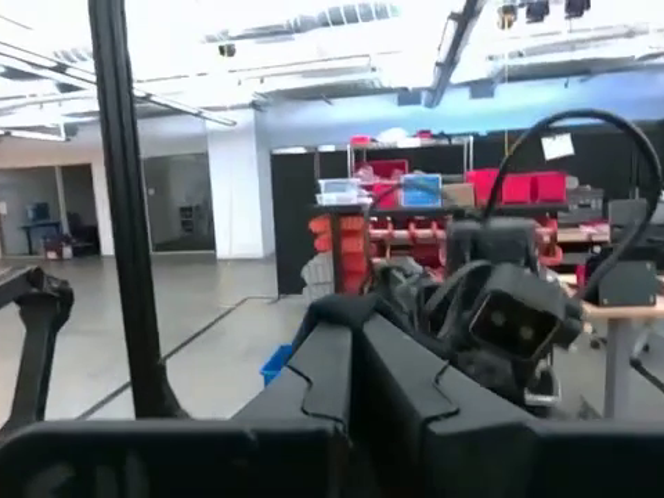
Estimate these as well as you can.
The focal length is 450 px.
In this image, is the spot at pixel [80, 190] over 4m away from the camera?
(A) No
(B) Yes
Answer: B
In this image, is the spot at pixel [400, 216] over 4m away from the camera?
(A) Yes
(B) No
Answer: B
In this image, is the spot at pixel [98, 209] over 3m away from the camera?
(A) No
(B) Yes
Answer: B
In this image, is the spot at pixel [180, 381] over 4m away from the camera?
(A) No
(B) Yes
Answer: A
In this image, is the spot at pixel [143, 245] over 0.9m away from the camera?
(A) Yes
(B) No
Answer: B
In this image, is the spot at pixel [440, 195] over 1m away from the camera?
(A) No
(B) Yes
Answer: B
